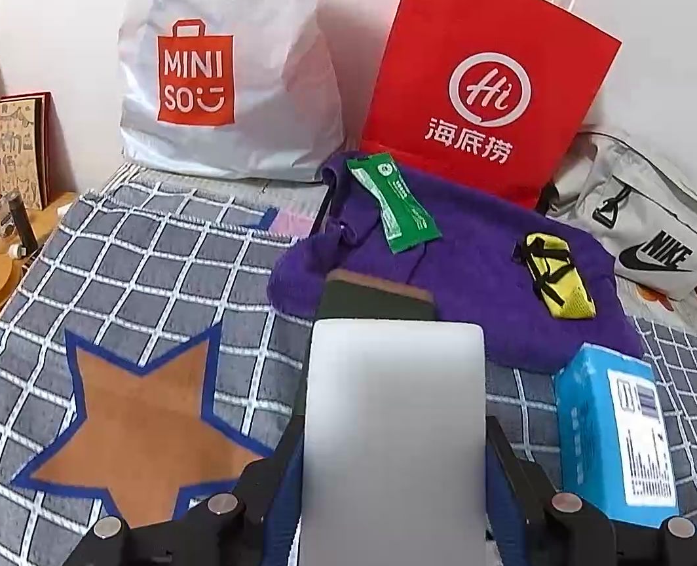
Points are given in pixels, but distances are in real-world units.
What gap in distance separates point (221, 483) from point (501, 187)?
1.369ft

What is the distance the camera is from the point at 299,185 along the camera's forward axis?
43.9cm

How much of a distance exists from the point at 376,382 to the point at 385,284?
0.174 meters

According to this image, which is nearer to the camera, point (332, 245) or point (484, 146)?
point (332, 245)

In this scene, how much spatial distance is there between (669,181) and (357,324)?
1.698 feet

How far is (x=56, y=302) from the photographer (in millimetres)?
273

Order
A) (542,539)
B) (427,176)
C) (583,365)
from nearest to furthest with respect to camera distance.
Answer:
(542,539), (583,365), (427,176)

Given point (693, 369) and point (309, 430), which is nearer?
point (309, 430)

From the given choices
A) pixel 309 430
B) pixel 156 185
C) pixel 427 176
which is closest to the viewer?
pixel 309 430

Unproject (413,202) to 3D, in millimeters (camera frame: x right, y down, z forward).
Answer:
(66, -85, 411)

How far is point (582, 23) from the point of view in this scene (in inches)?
11.44

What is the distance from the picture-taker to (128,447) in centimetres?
21.7

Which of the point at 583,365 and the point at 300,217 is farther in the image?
the point at 300,217

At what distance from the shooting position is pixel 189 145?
0.373 metres

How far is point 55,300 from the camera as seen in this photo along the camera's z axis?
27.4 cm

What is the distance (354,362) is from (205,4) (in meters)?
0.320

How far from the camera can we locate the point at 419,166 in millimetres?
447

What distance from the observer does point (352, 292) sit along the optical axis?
26.5 centimetres

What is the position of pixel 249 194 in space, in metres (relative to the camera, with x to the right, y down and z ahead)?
(-0.105, -0.093, 0.409)

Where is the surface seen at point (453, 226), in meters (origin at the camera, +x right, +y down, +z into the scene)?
(0.116, -0.064, 0.435)

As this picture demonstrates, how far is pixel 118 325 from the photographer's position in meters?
0.276

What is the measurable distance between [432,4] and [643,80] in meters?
0.347

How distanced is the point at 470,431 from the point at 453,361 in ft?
0.069
